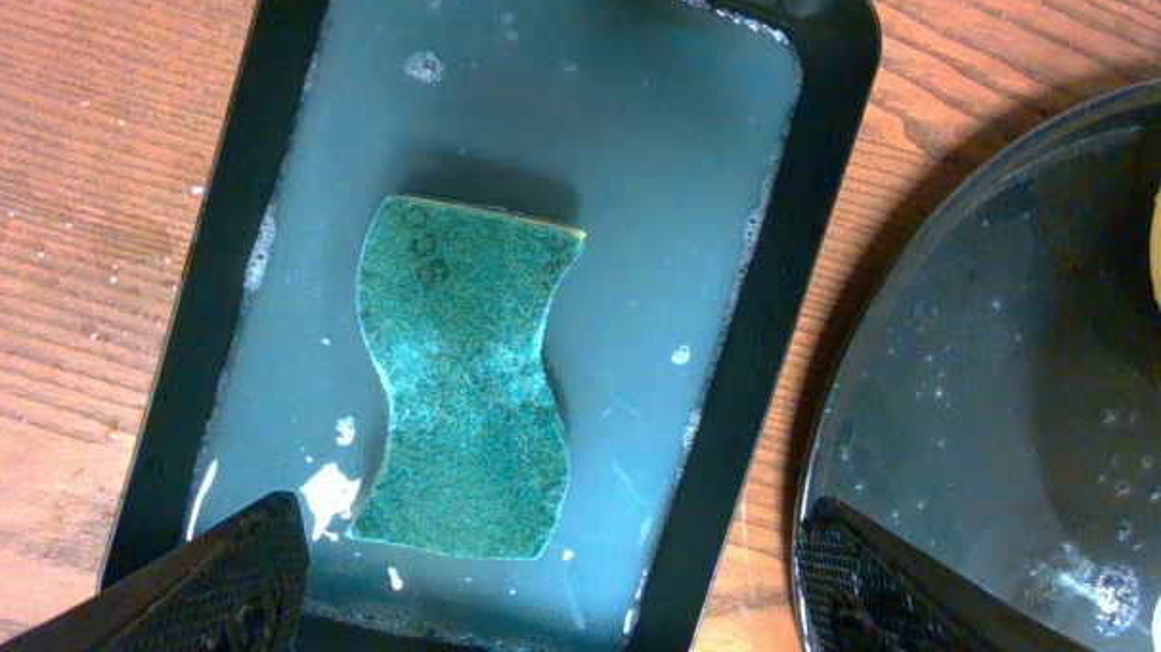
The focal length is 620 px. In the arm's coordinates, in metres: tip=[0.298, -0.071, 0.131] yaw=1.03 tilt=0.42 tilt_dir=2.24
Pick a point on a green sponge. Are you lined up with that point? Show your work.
Green sponge: pixel (469, 373)
Spot straight below the gripper: (496, 389)
Offset right in the picture: about -0.009 m
Offset up in the picture: about 0.006 m
Picture right, in the arm's axes = (cos(yaw), sin(yaw)) = (cos(1.03), sin(1.03)) = (0.515, 0.857)
Picture up, in the arm's axes = (-sin(yaw), cos(yaw)) = (-0.857, 0.515)
Move = offset right * picture right + offset up * picture up = -0.009 * (0.515, 0.857) + 0.006 * (-0.857, 0.515) = (-0.010, -0.005) m
Target = tip + move = (0.298, -0.071) + (-0.010, -0.005) = (0.288, -0.076) m
Distance to move = sqrt((-0.010)^2 + (-0.005)^2) = 0.011 m
Lined up (within 0.02 m)? 0.011 < 0.02, so yes
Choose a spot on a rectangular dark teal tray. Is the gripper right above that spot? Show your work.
Rectangular dark teal tray: pixel (808, 251)
Spot straight below the gripper: (496, 389)
Offset right in the picture: about 0.110 m
Offset up in the picture: about 0.048 m
Picture right, in the arm's axes = (cos(yaw), sin(yaw)) = (cos(1.03), sin(1.03)) = (0.515, 0.857)
Picture up, in the arm's axes = (-sin(yaw), cos(yaw)) = (-0.857, 0.515)
Move = offset right * picture right + offset up * picture up = 0.110 * (0.515, 0.857) + 0.048 * (-0.857, 0.515) = (0.016, 0.119) m
Target = tip + move = (0.298, -0.071) + (0.016, 0.119) = (0.314, 0.048) m
Distance to move = sqrt(0.016^2 + 0.119^2) = 0.120 m
Lined up (within 0.02 m)? 0.120 >= 0.02, so no
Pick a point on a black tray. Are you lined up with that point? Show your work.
Black tray: pixel (766, 327)
Spot straight below the gripper: (496, 389)
Offset right in the picture: about 0.099 m
Offset up in the picture: about 0.019 m
Picture right, in the arm's axes = (cos(yaw), sin(yaw)) = (cos(1.03), sin(1.03)) = (0.515, 0.857)
Picture up, in the arm's axes = (-sin(yaw), cos(yaw)) = (-0.857, 0.515)
Move = offset right * picture right + offset up * picture up = 0.099 * (0.515, 0.857) + 0.019 * (-0.857, 0.515) = (0.035, 0.095) m
Target = tip + move = (0.298, -0.071) + (0.035, 0.095) = (0.333, 0.024) m
Distance to move = sqrt(0.035^2 + 0.095^2) = 0.101 m
Lined up (within 0.02 m)? 0.101 >= 0.02, so no
